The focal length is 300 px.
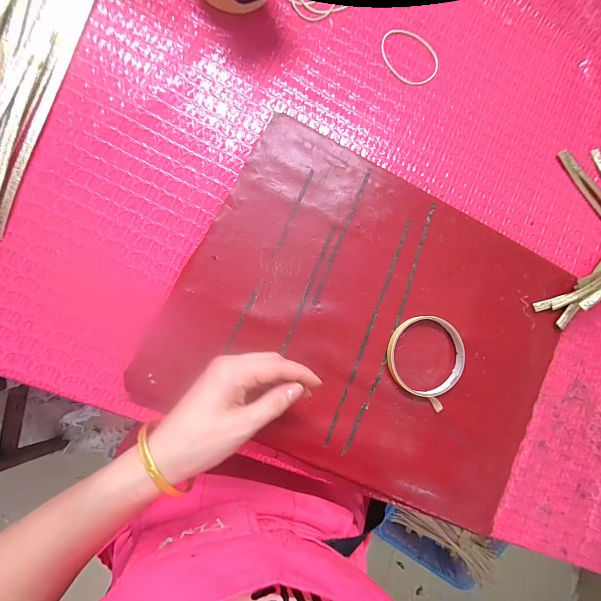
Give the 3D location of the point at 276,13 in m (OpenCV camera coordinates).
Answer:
(-0.026, -0.317, 0.331)

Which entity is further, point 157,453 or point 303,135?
point 303,135

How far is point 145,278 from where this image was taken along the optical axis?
295 mm

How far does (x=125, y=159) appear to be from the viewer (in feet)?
0.987

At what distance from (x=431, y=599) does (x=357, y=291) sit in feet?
4.677

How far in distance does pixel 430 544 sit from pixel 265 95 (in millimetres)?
1279

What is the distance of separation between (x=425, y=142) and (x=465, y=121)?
61mm

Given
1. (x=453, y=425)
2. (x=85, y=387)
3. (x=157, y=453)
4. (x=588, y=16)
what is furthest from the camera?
(x=588, y=16)

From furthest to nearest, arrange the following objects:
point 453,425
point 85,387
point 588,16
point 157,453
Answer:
point 588,16, point 453,425, point 85,387, point 157,453

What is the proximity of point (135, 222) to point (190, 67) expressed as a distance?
0.176 metres

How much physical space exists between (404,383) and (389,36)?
398 millimetres

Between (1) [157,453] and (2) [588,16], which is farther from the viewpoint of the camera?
(2) [588,16]

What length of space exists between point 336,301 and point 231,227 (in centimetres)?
12.7

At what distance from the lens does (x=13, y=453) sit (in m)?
0.782

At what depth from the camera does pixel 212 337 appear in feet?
0.939

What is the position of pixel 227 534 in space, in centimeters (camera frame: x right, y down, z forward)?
(-5.9, 18.9, 24.1)

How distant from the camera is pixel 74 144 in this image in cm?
29.2

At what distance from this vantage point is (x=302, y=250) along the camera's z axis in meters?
0.303

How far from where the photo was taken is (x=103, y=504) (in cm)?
18.3

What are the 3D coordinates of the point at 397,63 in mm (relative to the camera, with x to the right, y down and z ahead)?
(115, -280, 354)

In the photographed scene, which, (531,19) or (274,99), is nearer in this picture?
(274,99)

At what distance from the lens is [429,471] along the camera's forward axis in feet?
1.037

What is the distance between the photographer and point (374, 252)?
313 mm
